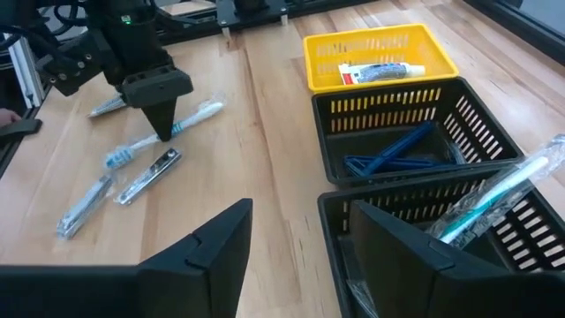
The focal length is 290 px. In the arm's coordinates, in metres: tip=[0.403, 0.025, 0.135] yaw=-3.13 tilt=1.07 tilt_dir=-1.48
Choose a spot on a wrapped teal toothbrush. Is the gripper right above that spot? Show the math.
Wrapped teal toothbrush: pixel (502, 190)
Spot straight below the gripper: (319, 308)
Gap right in the image ≈ 0.136 m
Gap up in the image ≈ 0.058 m
Image right, in the arm's axes = (cos(yaw), sin(yaw)) = (cos(-3.13), sin(-3.13)) = (-1.000, -0.012)
Image up, in the arm's axes = (-sin(yaw), cos(yaw)) = (0.012, -1.000)
Move = gap right × image right + gap up × image up = 0.136 × (-1.000, -0.012) + 0.058 × (0.012, -1.000) = (-0.135, -0.060) m
Goal = tip + move = (0.403, 0.025) + (-0.135, -0.060) = (0.268, -0.035) m
Length of the move = √((-0.135)² + (-0.060)²) = 0.148 m
Lined up (within 0.02 m)? 0.148 ≥ 0.02, so no
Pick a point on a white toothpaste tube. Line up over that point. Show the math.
White toothpaste tube: pixel (380, 73)
Spot straight below the gripper: (319, 308)
Gap right in the image ≈ 0.094 m
Gap up in the image ≈ 0.241 m
Image right, in the arm's axes = (cos(yaw), sin(yaw)) = (cos(-3.13), sin(-3.13)) = (-1.000, -0.012)
Image up, in the arm's axes = (-sin(yaw), cos(yaw)) = (0.012, -1.000)
Move = gap right × image right + gap up × image up = 0.094 × (-1.000, -0.012) + 0.241 × (0.012, -1.000) = (-0.091, -0.242) m
Goal = tip + move = (0.403, 0.025) + (-0.091, -0.242) = (0.312, -0.217) m
Length of the move = √((-0.091)² + (-0.242)²) = 0.259 m
Lined up before the move (within 0.02 m)? 0.259 ≥ 0.02, so no
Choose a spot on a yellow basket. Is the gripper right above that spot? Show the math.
Yellow basket: pixel (380, 53)
Spot straight below the gripper: (319, 308)
Gap right in the image ≈ 0.107 m
Gap up in the image ≈ 0.300 m
Image right, in the arm's axes = (cos(yaw), sin(yaw)) = (cos(-3.13), sin(-3.13)) = (-1.000, -0.012)
Image up, in the arm's axes = (-sin(yaw), cos(yaw)) = (0.012, -1.000)
Move = gap right × image right + gap up × image up = 0.107 × (-1.000, -0.012) + 0.300 × (0.012, -1.000) = (-0.103, -0.301) m
Goal = tip + move = (0.403, 0.025) + (-0.103, -0.301) = (0.300, -0.276) m
Length of the move = √((-0.103)² + (-0.301)²) = 0.318 m
Lined up (within 0.02 m)? 0.318 ≥ 0.02, so no
